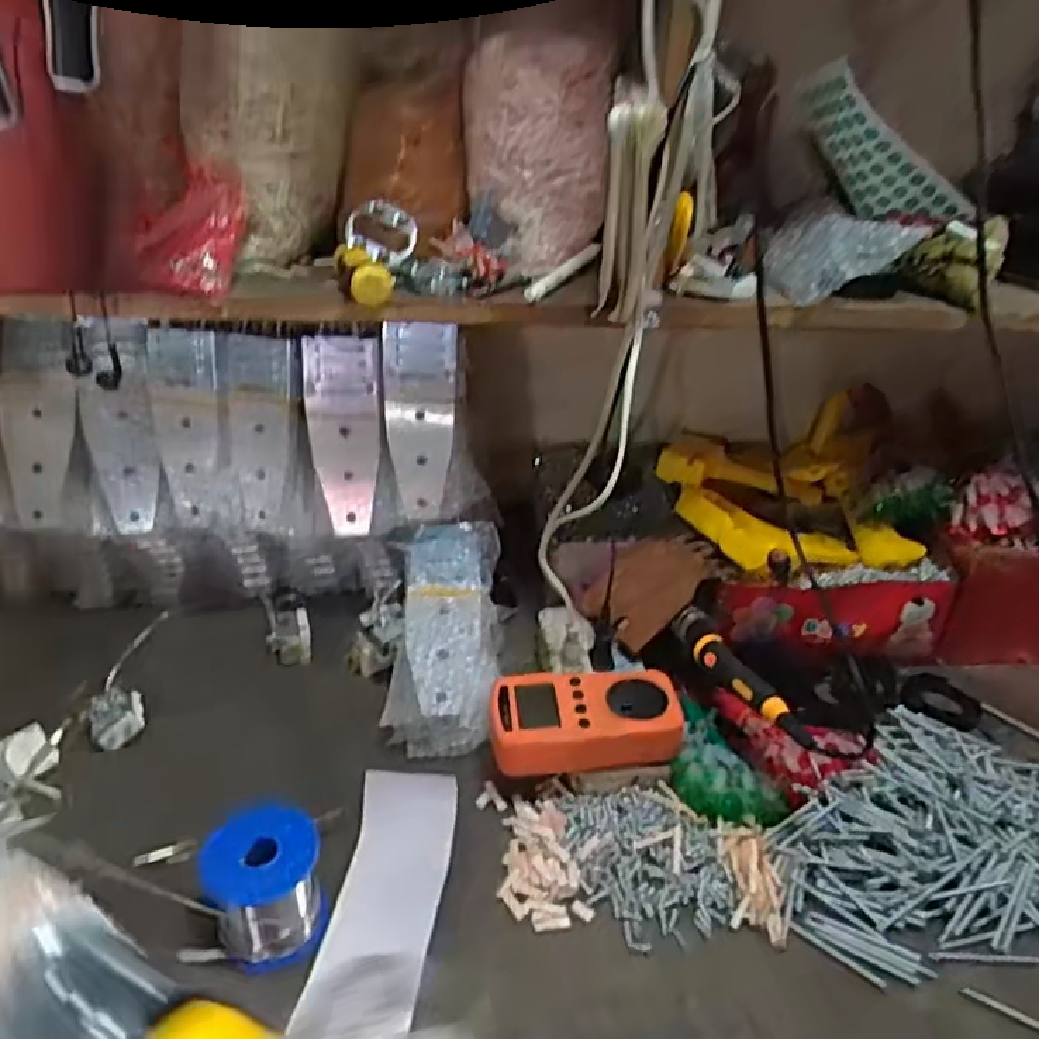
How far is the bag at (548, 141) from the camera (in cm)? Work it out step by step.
Edges: (545, 31), (528, 278)
Real span ≈ 18.1 cm
Span in pixels = sqrt((545 - 528)^2 + (278 - 31)^2) = 248 px
Focal length ≈ 800 px
Depth = focal length * real span / span in pixels = 800 * 18.1 / 248 = 58.4 cm
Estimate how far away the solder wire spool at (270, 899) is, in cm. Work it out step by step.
Edges: (262, 804), (262, 971)
Real span ≈ 9.7 cm
Span in pixels = 971 - 804 = 167 px
Depth = focal length * real span / span in pixels = 800 * 9.7 / 167 = 46.5 cm
